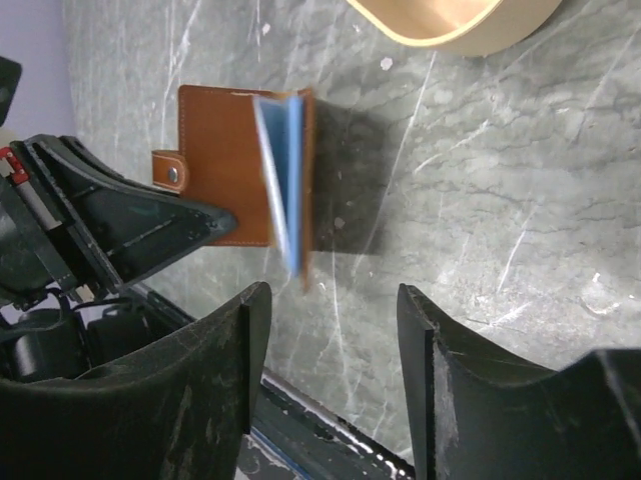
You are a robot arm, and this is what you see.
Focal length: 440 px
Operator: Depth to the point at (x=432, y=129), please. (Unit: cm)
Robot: I'd say 20.6 cm.
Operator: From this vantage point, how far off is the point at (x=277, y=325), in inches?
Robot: The camera is 13.2 in from the point at (x=277, y=325).
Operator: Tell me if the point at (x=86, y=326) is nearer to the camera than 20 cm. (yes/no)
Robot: no
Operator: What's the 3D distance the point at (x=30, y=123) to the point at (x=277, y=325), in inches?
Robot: My estimate is 22.1 in.
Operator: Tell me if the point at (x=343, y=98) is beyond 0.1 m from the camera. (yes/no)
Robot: yes
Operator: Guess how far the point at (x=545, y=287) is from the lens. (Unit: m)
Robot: I'd estimate 0.175 m.
